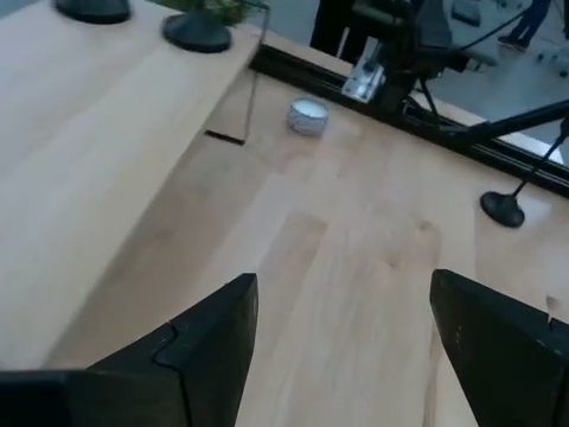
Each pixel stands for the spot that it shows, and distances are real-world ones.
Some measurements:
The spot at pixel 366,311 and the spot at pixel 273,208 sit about 6.3 inches from each other.
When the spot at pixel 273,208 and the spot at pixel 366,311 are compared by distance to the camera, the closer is the spot at pixel 366,311.
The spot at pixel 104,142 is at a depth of 10.1 inches.
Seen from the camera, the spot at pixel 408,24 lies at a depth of 22.5 inches.
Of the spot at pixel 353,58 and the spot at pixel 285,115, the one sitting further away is the spot at pixel 353,58.
